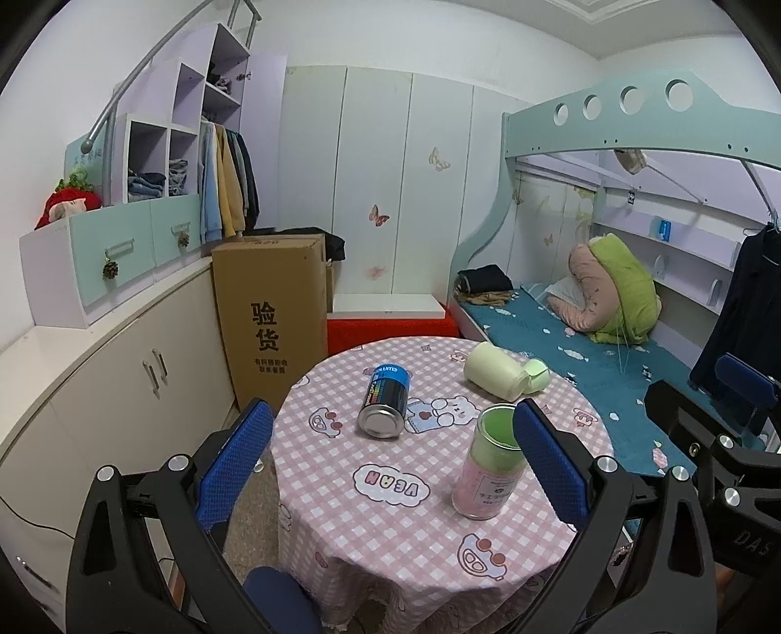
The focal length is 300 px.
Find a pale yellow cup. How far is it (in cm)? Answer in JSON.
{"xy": [493, 377], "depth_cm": 49.6}
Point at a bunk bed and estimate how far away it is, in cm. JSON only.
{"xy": [610, 351], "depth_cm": 127.6}
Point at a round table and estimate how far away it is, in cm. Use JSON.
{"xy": [391, 532], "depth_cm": 27.6}
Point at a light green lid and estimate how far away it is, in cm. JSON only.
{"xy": [536, 374], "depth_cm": 49.7}
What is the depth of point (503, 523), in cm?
28.0
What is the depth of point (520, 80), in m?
1.458
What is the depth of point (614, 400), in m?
0.909
